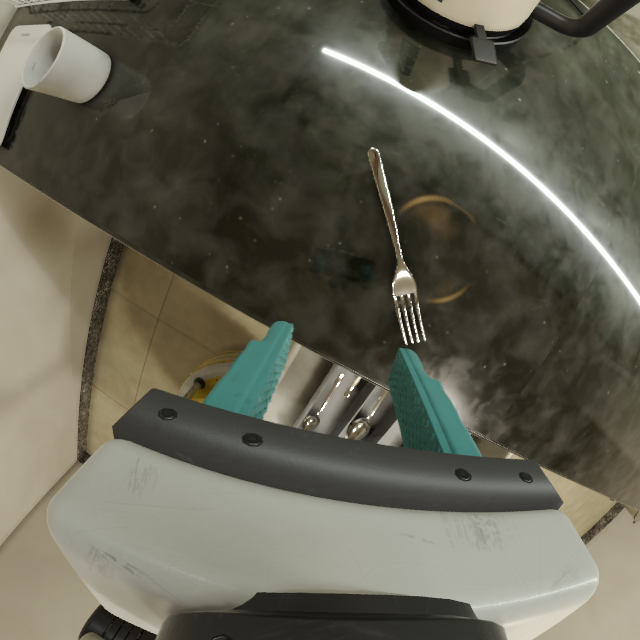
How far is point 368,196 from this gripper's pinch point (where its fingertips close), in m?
0.176

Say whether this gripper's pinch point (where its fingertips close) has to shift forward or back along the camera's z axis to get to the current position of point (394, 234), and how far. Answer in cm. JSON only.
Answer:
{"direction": "forward", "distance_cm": 10.2}

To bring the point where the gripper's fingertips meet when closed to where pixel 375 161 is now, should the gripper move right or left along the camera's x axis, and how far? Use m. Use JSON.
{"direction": "right", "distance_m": 0.040}

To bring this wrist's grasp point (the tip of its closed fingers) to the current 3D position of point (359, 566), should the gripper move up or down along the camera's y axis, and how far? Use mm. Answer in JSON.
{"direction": "down", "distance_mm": 18}

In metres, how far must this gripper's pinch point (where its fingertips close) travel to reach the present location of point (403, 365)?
0.038

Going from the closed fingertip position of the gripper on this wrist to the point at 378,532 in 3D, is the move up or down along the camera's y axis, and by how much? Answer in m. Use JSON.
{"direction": "down", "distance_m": 0.017}

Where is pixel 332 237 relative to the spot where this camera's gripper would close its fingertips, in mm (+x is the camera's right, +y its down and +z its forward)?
(-1, -100, 117)

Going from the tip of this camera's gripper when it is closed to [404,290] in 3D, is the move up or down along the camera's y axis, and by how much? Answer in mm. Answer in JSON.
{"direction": "up", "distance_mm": 49}

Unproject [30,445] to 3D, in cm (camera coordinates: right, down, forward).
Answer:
(-134.3, 58.2, 95.7)

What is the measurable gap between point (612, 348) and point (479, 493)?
448mm

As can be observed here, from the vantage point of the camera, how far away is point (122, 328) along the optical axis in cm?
129.5

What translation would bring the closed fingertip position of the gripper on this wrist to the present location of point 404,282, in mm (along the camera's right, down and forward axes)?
(70, -57, 118)

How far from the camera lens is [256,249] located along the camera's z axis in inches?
12.19

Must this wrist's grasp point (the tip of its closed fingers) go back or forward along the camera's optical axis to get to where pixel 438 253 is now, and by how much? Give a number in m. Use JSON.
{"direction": "forward", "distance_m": 0.114}

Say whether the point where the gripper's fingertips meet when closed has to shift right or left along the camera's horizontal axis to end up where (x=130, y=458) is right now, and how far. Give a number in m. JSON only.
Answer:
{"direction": "left", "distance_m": 0.048}

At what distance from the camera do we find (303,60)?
248 millimetres

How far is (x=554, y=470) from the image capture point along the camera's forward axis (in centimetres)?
37.4

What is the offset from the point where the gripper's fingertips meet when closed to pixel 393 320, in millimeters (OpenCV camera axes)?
(63, -20, 137)

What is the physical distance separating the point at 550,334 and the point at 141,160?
51.6cm

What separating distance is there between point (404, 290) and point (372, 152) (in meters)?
0.139
